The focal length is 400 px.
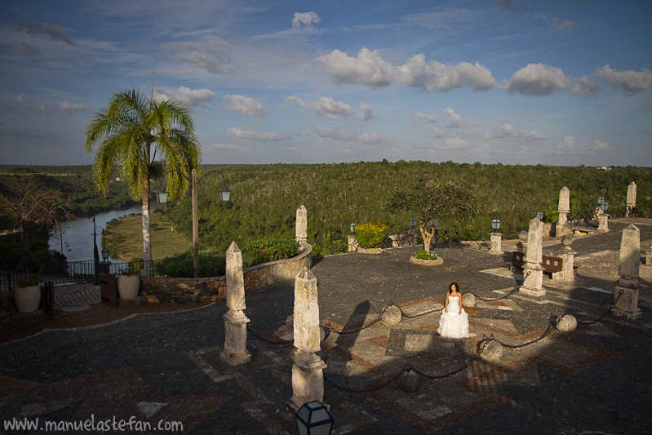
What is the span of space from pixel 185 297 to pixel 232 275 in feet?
14.0

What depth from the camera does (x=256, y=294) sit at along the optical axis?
1195cm

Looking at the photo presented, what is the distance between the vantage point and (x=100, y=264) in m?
13.4

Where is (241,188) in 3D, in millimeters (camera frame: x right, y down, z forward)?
(-11718, -3982, 55656)

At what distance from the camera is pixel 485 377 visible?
6.77 m

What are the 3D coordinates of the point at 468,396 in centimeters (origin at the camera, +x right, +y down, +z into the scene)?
(220, 276, 616)

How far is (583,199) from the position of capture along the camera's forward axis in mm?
41469

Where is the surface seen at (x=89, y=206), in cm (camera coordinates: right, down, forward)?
(-3975, -192, 6706)

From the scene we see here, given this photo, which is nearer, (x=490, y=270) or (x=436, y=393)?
(x=436, y=393)

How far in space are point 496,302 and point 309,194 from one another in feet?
116

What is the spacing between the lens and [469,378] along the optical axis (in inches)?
266

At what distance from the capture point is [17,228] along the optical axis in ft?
59.2

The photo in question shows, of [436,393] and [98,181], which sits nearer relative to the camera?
[436,393]

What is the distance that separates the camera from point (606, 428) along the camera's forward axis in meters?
5.30

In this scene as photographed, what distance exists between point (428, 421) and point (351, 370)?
6.06 feet

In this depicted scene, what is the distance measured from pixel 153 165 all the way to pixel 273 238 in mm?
4816

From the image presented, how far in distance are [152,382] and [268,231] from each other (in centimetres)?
3338

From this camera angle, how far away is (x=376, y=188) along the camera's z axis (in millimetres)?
44250

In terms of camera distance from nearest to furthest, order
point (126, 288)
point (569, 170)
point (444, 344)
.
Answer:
point (444, 344) < point (126, 288) < point (569, 170)

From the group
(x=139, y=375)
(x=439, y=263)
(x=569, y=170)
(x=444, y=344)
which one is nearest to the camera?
(x=139, y=375)

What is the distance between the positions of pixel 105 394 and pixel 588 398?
7.38m

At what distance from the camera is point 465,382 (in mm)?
6605
